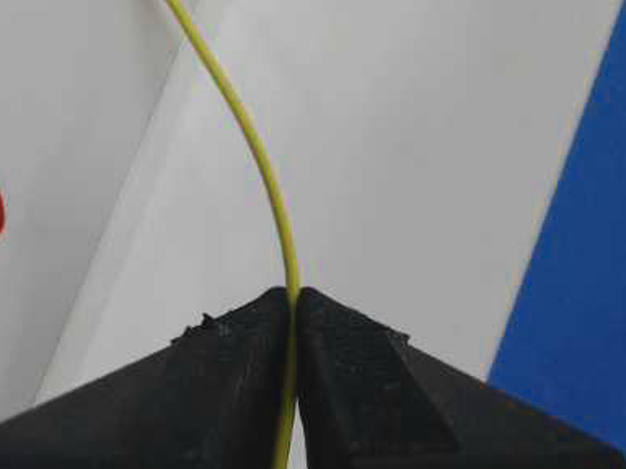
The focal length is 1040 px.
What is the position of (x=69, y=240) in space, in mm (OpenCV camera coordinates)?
(-44, 1, 186)

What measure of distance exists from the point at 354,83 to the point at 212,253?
46mm

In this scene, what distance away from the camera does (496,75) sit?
226 millimetres

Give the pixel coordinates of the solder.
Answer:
(264, 157)

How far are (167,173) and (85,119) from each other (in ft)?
0.090

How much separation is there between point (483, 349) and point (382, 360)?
0.382 feet

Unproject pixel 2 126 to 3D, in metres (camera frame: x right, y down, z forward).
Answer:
(-0.055, -0.019, 0.183)

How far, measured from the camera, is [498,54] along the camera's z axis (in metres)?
0.226

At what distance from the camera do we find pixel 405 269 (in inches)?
8.73

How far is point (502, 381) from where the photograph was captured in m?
0.235

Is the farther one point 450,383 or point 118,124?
point 118,124

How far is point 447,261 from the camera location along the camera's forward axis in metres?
0.224

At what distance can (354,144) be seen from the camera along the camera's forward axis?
0.219 m

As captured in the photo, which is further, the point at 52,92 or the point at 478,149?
the point at 478,149

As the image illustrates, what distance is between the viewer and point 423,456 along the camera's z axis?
7.7 cm

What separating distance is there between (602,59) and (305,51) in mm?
71

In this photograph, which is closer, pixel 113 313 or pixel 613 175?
pixel 113 313

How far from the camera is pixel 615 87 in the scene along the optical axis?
0.241 meters
